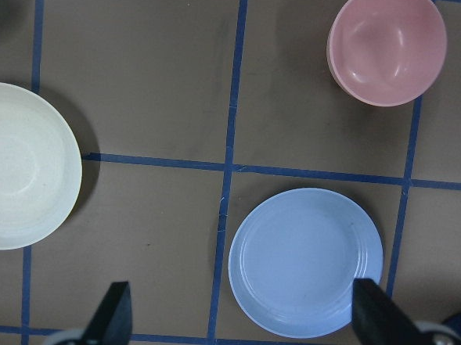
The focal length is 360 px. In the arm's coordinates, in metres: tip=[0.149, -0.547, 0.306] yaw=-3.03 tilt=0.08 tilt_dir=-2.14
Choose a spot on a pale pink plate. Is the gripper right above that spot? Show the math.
Pale pink plate: pixel (387, 44)
Spot straight below the gripper: (210, 190)
Gap right in the picture: about 0.220 m
Gap up in the picture: about 0.180 m
Picture right, in the arm's axes = (cos(yaw), sin(yaw)) = (cos(-3.03), sin(-3.03)) = (-0.994, -0.111)
Picture up, in the arm's axes = (-sin(yaw), cos(yaw)) = (0.111, -0.994)
Move = gap right * picture right + gap up * picture up = 0.220 * (-0.994, -0.111) + 0.180 * (0.111, -0.994) = (-0.199, -0.203) m
Target = tip + move = (0.149, -0.547) + (-0.199, -0.203) = (-0.050, -0.750) m
Length of the move = sqrt((-0.199)^2 + (-0.203)^2) = 0.284 m
Lined up (within 0.02 m)? 0.284 >= 0.02, so no
